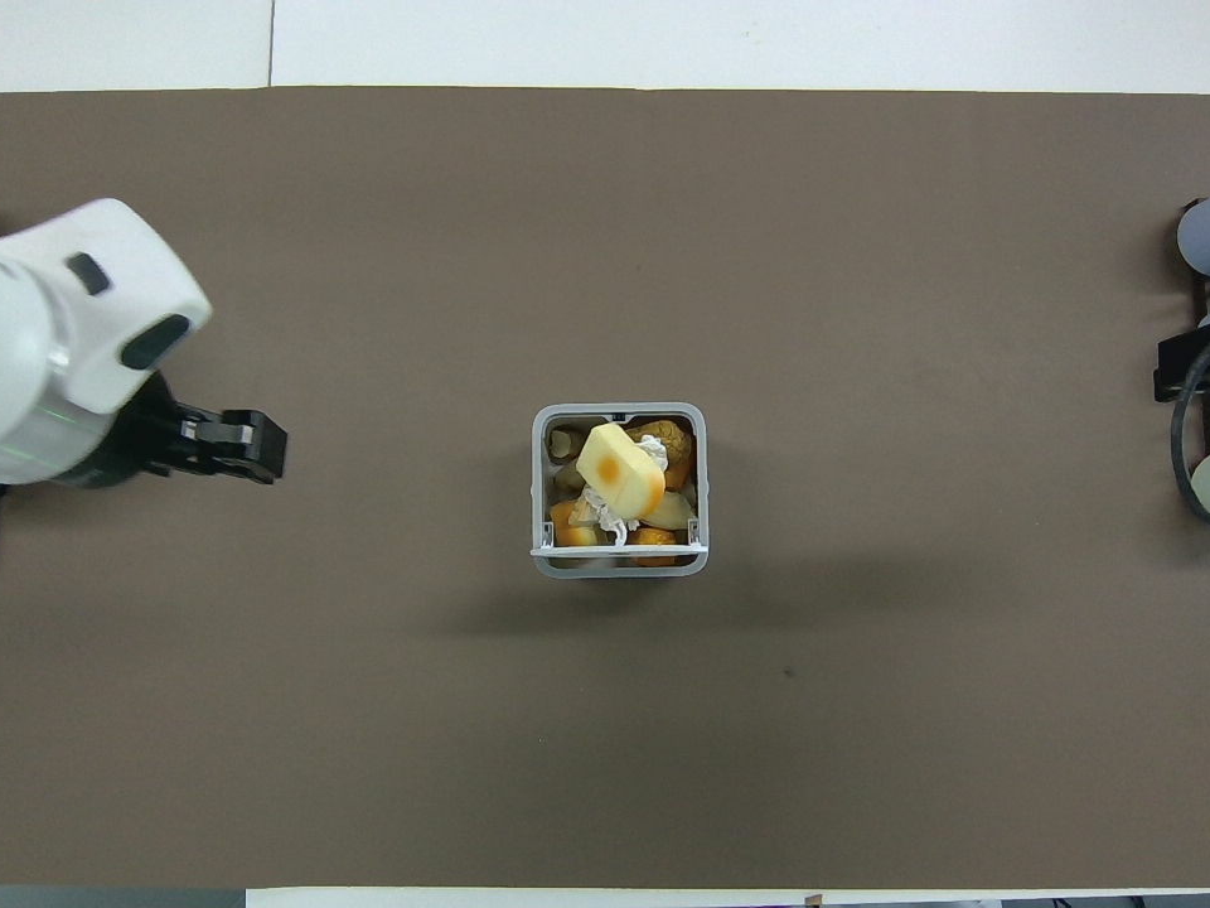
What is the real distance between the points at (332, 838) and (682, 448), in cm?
49.6
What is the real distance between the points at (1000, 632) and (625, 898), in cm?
44.0
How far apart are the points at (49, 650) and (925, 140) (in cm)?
100.9
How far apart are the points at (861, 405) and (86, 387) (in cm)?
68.2
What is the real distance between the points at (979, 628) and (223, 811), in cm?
74.2
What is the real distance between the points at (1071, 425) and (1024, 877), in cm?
43.3
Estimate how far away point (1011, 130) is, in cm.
88.9
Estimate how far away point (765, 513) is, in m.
0.849
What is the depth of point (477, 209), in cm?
88.6
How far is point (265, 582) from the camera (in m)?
0.843
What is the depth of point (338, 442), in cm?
86.4
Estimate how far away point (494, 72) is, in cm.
90.6
